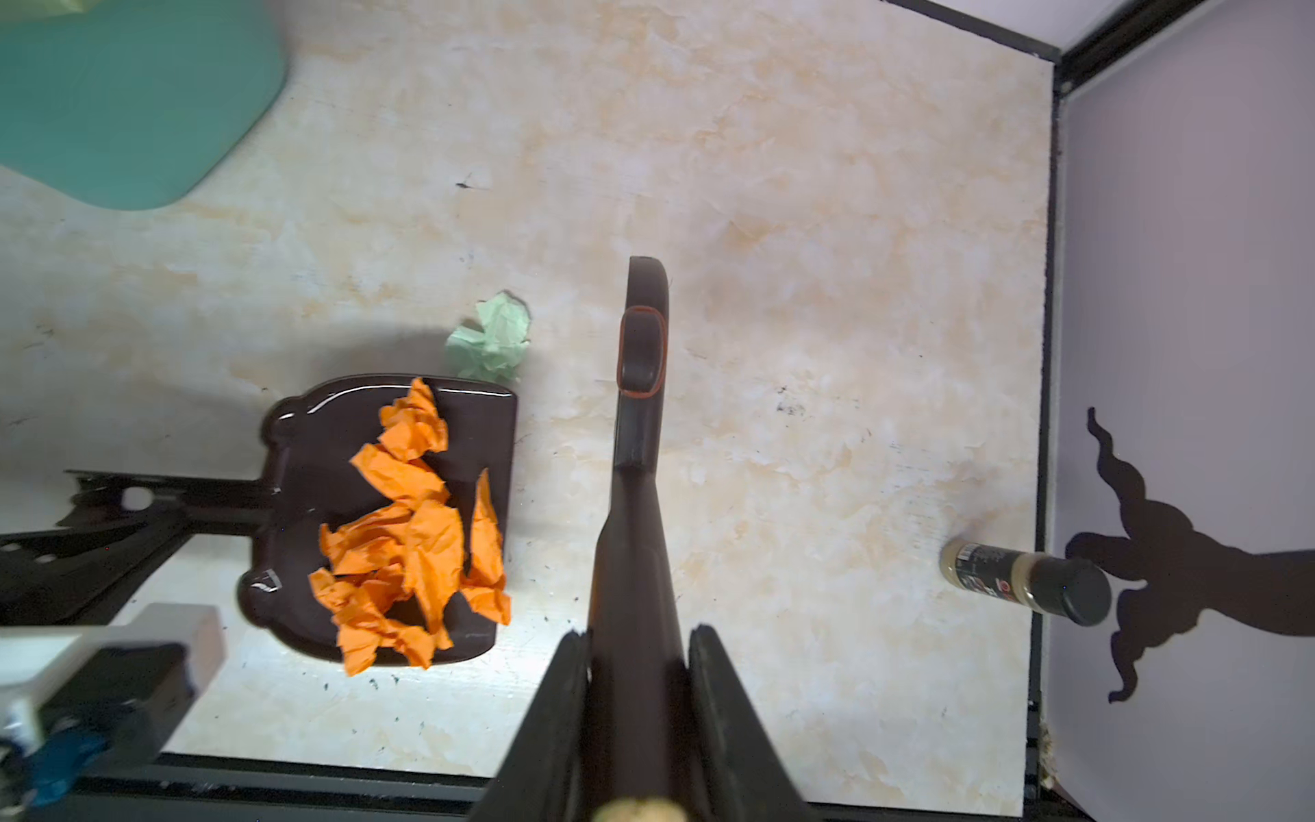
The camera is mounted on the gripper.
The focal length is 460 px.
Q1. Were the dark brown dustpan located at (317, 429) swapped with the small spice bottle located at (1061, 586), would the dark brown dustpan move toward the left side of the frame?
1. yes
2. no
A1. 2.

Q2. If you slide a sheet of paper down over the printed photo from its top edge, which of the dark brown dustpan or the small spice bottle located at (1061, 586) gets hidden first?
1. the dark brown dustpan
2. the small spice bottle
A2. 1.

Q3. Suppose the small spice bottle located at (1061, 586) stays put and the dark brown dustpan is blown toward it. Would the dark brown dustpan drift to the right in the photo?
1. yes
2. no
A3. 1.

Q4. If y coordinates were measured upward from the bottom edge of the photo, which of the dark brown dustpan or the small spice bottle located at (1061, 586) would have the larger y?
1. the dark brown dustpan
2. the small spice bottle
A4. 1.

